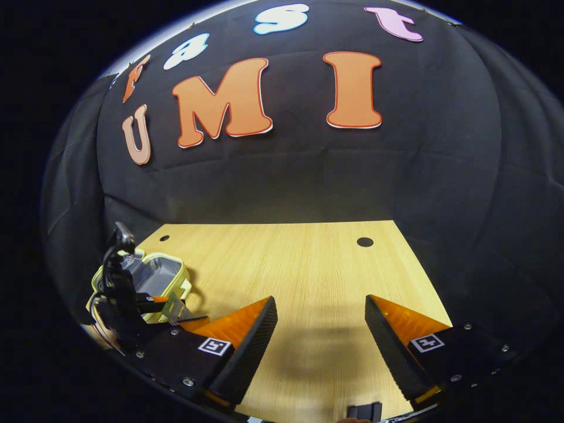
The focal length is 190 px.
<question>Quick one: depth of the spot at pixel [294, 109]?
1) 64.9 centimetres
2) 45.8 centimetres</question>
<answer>2</answer>
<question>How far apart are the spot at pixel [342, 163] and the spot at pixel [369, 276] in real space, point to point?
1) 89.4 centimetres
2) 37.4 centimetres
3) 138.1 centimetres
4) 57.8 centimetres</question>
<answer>2</answer>
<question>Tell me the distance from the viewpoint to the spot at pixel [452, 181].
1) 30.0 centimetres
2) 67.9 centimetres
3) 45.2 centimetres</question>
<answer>3</answer>
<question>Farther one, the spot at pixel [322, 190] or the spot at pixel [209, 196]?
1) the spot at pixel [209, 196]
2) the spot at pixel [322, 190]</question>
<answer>1</answer>
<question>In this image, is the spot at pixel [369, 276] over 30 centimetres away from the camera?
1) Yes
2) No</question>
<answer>1</answer>
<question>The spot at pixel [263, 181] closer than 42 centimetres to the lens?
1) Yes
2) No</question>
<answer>2</answer>
